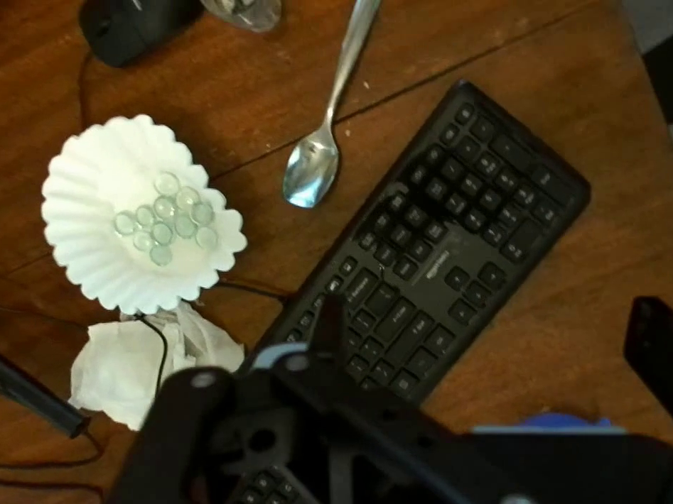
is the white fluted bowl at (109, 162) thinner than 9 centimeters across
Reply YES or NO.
NO

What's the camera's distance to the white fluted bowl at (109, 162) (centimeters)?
41.6

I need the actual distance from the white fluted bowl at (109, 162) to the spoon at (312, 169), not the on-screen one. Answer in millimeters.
163

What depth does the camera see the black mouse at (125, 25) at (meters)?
0.401

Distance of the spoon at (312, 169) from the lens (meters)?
0.409

